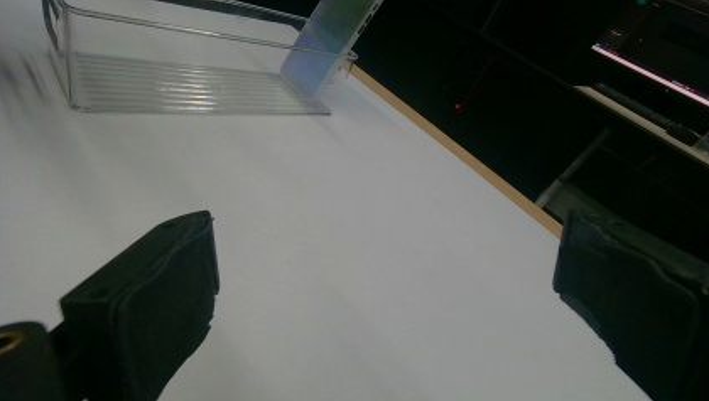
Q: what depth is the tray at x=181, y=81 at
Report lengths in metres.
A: 0.351 m
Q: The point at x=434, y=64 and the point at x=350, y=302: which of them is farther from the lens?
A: The point at x=434, y=64
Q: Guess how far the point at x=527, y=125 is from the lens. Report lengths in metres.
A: 1.700 m
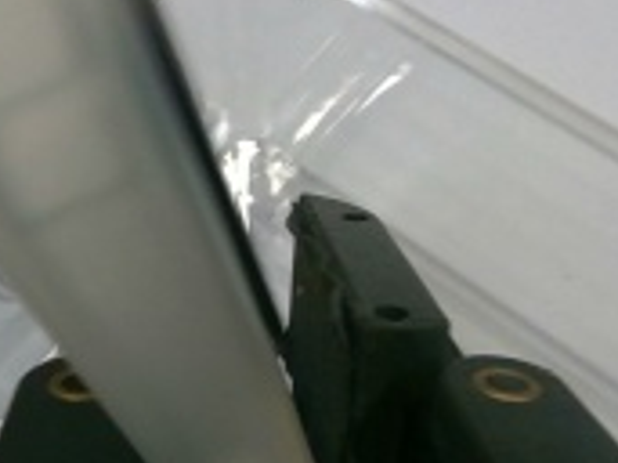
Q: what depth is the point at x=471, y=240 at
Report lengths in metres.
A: 0.200 m
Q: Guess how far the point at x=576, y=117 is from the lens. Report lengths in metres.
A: 0.214 m
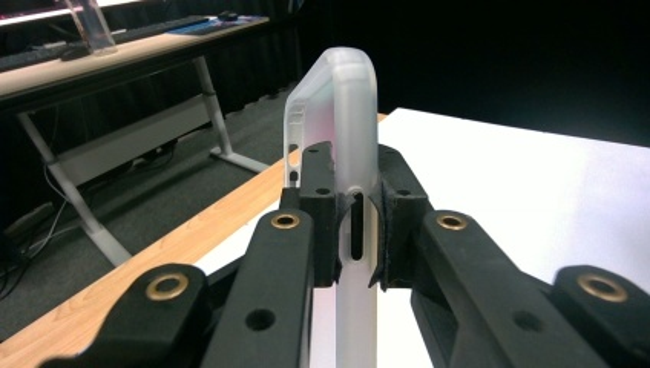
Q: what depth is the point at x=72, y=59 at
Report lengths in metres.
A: 1.041 m
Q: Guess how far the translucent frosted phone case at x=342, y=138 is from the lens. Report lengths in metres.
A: 0.093 m
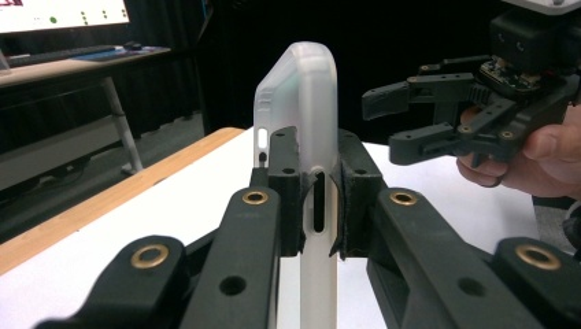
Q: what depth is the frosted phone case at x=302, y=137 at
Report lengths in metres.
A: 0.095 m
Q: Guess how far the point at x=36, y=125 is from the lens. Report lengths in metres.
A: 1.587 m
